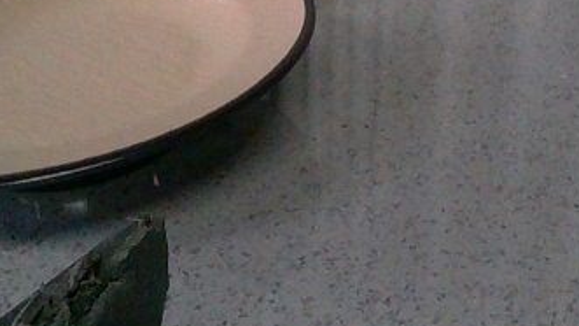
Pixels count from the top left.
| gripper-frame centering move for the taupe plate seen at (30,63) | Left by 17.5cm, down by 9.0cm. |
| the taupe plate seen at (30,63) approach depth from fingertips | 21.5cm. |
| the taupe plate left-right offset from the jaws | Left by 17.5cm. |
